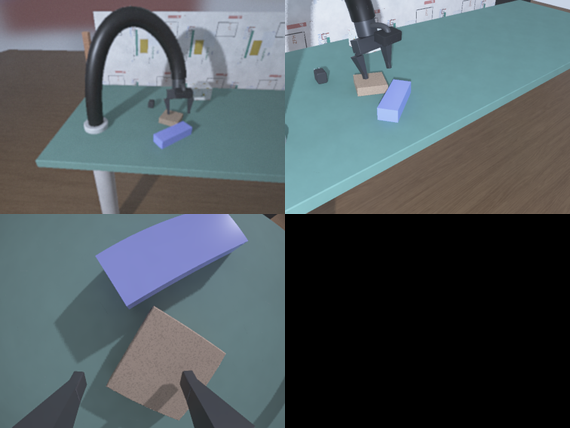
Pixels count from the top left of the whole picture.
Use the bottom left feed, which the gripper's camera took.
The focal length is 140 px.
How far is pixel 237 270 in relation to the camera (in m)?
0.134

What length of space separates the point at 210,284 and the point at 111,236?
0.112 metres

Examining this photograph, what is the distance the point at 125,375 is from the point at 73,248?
0.136 metres

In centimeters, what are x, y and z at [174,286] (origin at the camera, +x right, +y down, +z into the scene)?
(3.0, -3.2, 13.2)

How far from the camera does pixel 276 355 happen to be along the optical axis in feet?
0.451

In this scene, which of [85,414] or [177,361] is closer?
[177,361]

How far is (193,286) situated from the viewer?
0.132 m

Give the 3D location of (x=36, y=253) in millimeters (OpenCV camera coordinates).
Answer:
(-123, -83, 126)

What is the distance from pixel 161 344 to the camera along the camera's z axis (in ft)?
0.355

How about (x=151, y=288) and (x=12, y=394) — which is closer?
(x=151, y=288)

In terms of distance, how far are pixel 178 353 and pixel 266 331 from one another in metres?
0.133

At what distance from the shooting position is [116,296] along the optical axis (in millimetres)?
130

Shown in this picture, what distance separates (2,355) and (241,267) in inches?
12.78

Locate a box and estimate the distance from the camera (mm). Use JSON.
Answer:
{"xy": [164, 364], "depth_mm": 108}

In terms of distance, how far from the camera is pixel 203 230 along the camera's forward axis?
100 mm

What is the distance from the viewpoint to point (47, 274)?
127 mm

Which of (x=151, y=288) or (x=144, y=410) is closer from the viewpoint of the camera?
(x=151, y=288)

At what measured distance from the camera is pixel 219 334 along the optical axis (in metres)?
0.134

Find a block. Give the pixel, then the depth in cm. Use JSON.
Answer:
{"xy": [169, 252], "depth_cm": 9.9}
